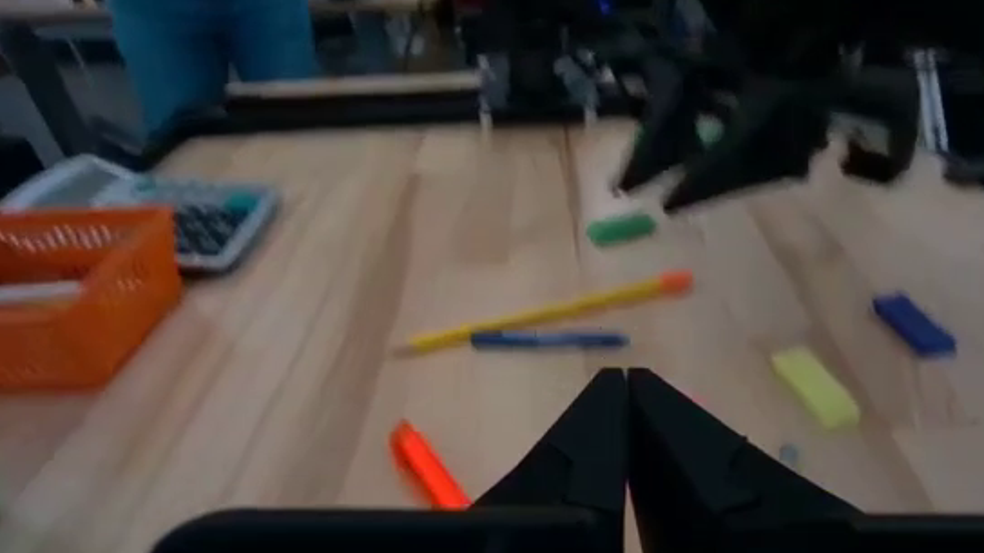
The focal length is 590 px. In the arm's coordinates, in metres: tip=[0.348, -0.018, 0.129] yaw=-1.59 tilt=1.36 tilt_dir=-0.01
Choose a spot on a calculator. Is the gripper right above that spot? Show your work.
Calculator: pixel (223, 211)
Spot straight below the gripper: below the picture
Gap right in the picture ~ -0.281 m
Gap up in the picture ~ 0.319 m
Picture right, in the arm's axes = (cos(yaw), sin(yaw)) = (cos(-1.59), sin(-1.59)) = (-0.019, -1.000)
Picture up, in the arm's axes = (-sin(yaw), cos(yaw)) = (1.000, -0.019)
Move = gap right * picture right + gap up * picture up = -0.281 * (-0.019, -1.000) + 0.319 * (1.000, -0.019) = (0.324, 0.275) m
Target = tip + move = (0.348, -0.018) + (0.324, 0.275) = (0.672, 0.257) m
Distance to move = sqrt(0.324**2 + 0.275**2) = 0.425 m
Lined up (within 0.02 m)? 0.425 >= 0.02, so no
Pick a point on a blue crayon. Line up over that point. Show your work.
Blue crayon: pixel (925, 336)
Spot straight below the gripper: below the picture
Gap right in the picture ~ 0.177 m
Gap up in the picture ~ 0.181 m
Picture right, in the arm's axes = (cos(yaw), sin(yaw)) = (cos(-1.59), sin(-1.59)) = (-0.019, -1.000)
Picture up, in the arm's axes = (-sin(yaw), cos(yaw)) = (1.000, -0.019)
Move = gap right * picture right + gap up * picture up = 0.177 * (-0.019, -1.000) + 0.181 * (1.000, -0.019) = (0.178, -0.180) m
Target = tip + move = (0.348, -0.018) + (0.178, -0.180) = (0.526, -0.198) m
Distance to move = sqrt(0.178**2 + (-0.180)**2) = 0.253 m
Lined up before moving (within 0.02 m)? 0.253 >= 0.02, so no
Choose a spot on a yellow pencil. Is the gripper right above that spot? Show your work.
Yellow pencil: pixel (675, 281)
Spot straight below the gripper: below the picture
Gap right in the picture ~ 0.044 m
Gap up in the picture ~ 0.239 m
Picture right, in the arm's axes = (cos(yaw), sin(yaw)) = (cos(-1.59), sin(-1.59)) = (-0.019, -1.000)
Picture up, in the arm's axes = (-sin(yaw), cos(yaw)) = (1.000, -0.019)
Move = gap right * picture right + gap up * picture up = 0.044 * (-0.019, -1.000) + 0.239 * (1.000, -0.019) = (0.238, -0.049) m
Target = tip + move = (0.348, -0.018) + (0.238, -0.049) = (0.586, -0.067) m
Distance to move = sqrt(0.238**2 + (-0.049)**2) = 0.243 m
Lined up (within 0.02 m)? 0.243 >= 0.02, so no
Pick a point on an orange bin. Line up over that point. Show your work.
Orange bin: pixel (87, 254)
Spot straight below the gripper: below the picture
Gap right in the picture ~ -0.325 m
Gap up in the picture ~ 0.240 m
Picture right, in the arm's axes = (cos(yaw), sin(yaw)) = (cos(-1.59), sin(-1.59)) = (-0.019, -1.000)
Picture up, in the arm's axes = (-sin(yaw), cos(yaw)) = (1.000, -0.019)
Move = gap right * picture right + gap up * picture up = -0.325 * (-0.019, -1.000) + 0.240 * (1.000, -0.019) = (0.246, 0.320) m
Target = tip + move = (0.348, -0.018) + (0.246, 0.320) = (0.594, 0.302) m
Distance to move = sqrt(0.246**2 + 0.320**2) = 0.404 m
Lined up before moving (within 0.02 m)? 0.404 >= 0.02, so no
